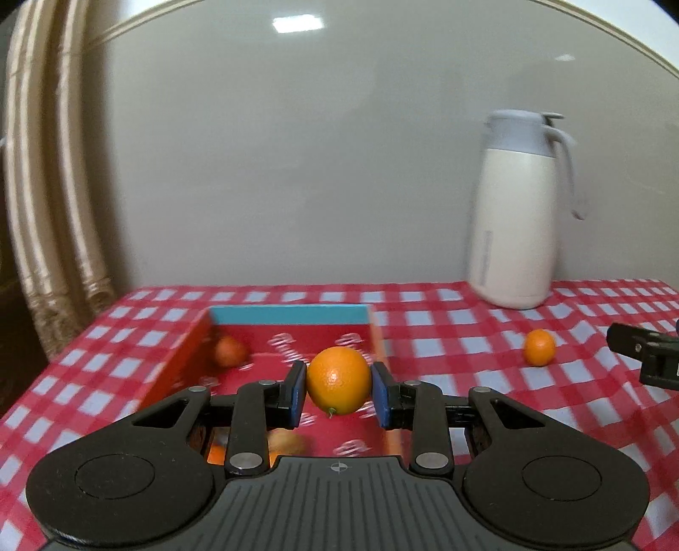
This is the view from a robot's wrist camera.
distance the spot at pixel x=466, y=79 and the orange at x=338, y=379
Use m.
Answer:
0.487 m
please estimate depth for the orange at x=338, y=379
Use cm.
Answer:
13.1 cm
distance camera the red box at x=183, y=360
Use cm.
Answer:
24.4 cm
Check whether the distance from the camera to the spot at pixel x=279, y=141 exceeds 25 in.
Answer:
No
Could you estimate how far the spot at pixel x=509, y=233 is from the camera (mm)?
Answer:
349 mm
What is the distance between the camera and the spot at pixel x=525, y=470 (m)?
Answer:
0.051 m
